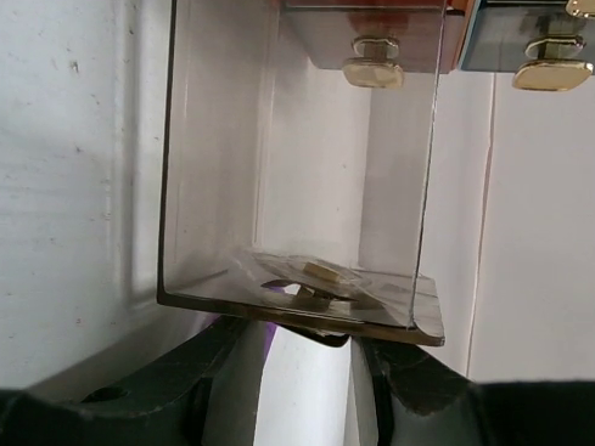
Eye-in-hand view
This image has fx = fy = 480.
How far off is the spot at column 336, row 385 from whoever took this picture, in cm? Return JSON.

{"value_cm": 44.9}

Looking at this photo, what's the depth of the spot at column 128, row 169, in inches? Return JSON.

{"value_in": 4.1}

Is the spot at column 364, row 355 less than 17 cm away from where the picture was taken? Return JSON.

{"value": true}

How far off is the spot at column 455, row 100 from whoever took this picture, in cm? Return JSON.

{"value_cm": 55.8}

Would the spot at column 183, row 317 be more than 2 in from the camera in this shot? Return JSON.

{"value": true}

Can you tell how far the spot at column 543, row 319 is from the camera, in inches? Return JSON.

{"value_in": 20.5}

